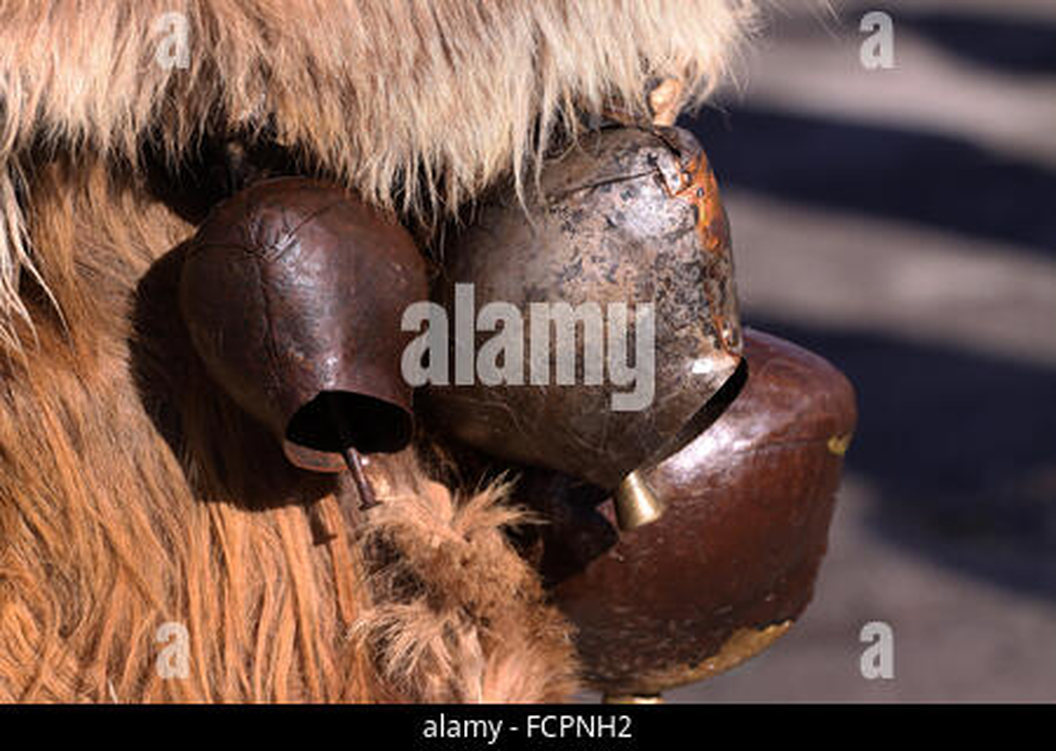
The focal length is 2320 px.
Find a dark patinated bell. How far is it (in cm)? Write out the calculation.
Pixel: (592, 271)
Opposite edges: (559, 468), (648, 130)
Size in the image = sqrt((648 - 559)**2 + (468 - 130)**2) = 350 px
Actual size ~ 16.1 cm
Depth = focal length * actual size / size in the image = 2320 * 16.1 / 350 = 106.7 cm
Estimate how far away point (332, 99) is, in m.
1.022
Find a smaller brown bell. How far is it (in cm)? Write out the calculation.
Pixel: (306, 318)
Opposite edges: (259, 184), (364, 501)
Size in the image = sqrt((364 - 259)**2 + (501 - 184)**2) = 334 px
Actual size ~ 14.9 cm
Depth = focal length * actual size / size in the image = 2320 * 14.9 / 334 = 103.5 cm
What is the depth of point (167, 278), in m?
1.080
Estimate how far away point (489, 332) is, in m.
1.060
